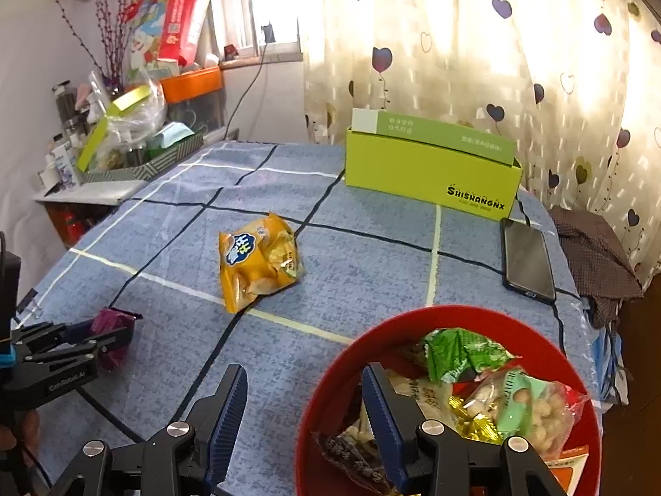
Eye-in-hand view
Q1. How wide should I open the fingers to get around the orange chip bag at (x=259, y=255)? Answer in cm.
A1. 8.2

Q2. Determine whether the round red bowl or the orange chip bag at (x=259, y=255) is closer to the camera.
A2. round red bowl

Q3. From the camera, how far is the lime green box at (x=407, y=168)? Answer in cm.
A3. 39.3

